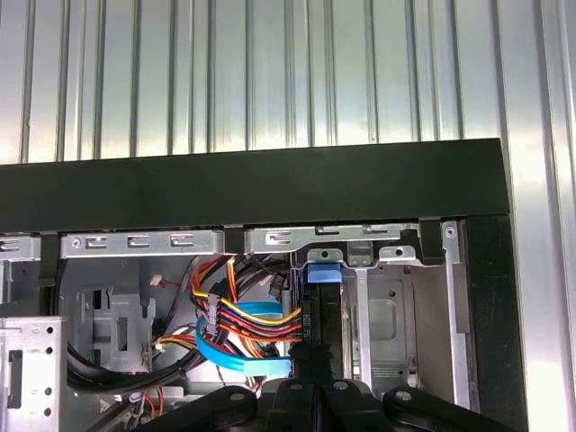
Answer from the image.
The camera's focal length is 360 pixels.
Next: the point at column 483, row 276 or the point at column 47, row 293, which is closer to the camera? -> the point at column 483, row 276
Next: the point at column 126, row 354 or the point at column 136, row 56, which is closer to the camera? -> the point at column 126, row 354
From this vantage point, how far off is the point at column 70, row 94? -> 36.6 cm
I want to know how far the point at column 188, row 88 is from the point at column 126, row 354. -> 25.4 cm
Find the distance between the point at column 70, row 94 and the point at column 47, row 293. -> 25.7 cm
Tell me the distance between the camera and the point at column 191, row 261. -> 32.5 cm
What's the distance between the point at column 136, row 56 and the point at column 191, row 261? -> 22.3 cm
